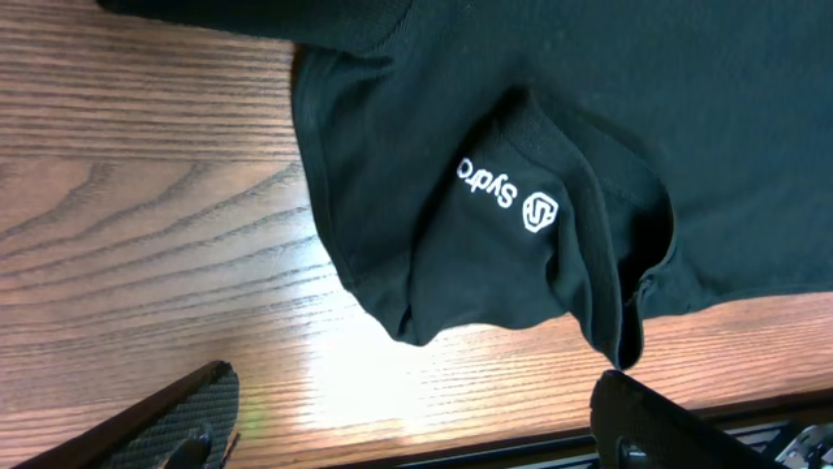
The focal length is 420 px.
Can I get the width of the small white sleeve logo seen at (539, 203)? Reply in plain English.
I'd put it at 1.4 cm.
